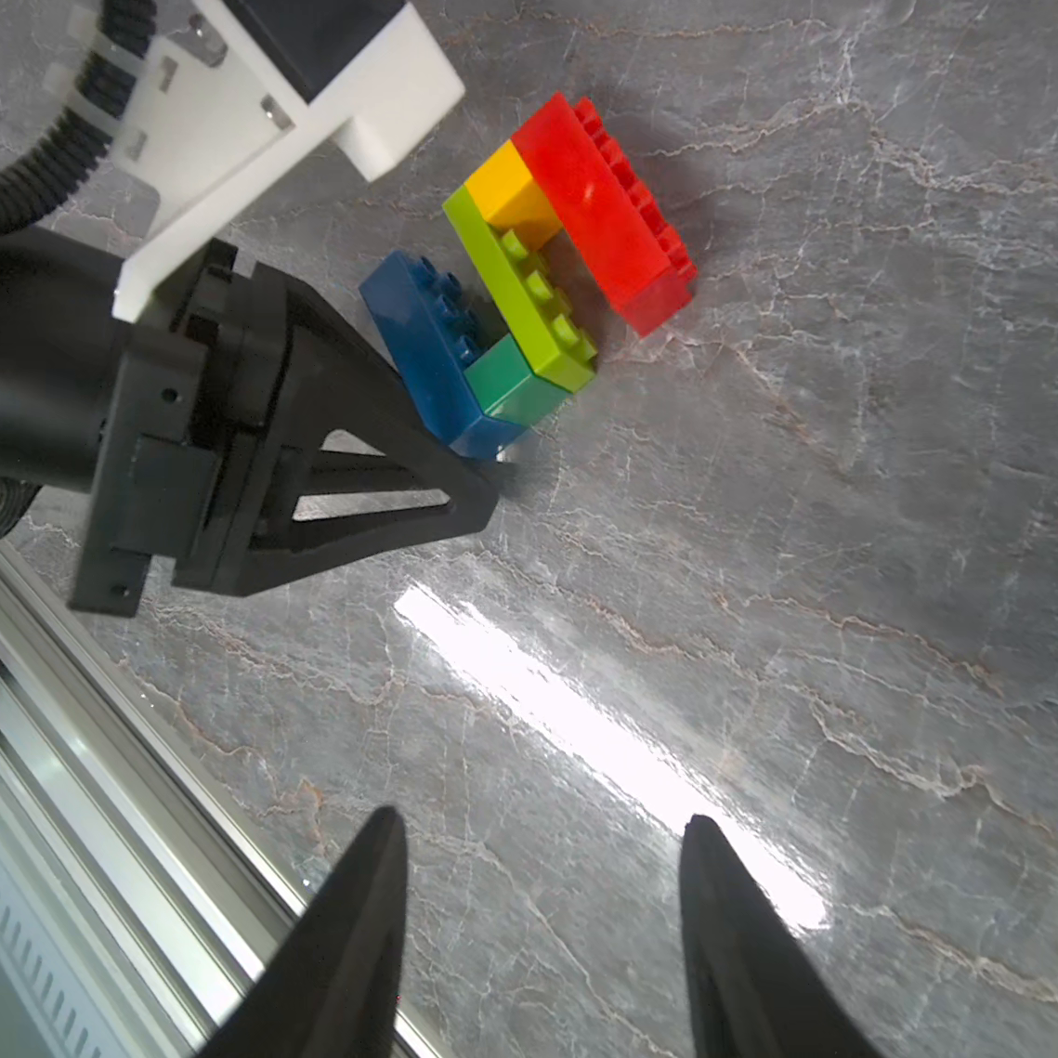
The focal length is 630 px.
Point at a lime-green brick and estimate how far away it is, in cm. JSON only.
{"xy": [555, 345], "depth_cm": 18.2}
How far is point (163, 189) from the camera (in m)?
0.14
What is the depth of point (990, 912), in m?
0.16
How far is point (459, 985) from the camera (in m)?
0.22
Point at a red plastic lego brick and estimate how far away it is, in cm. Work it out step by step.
Pixel: (629, 244)
Endpoints: (569, 235), (645, 186)
Span in pixels = sqrt((645 - 569)^2 + (235 - 186)^2) = 90 px
Real span: about 2.4 cm
Distance = focal length * real span / span in pixels = 630 * 2.4 / 90 = 16.8 cm
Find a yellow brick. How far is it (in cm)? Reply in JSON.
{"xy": [512, 202], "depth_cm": 18.6}
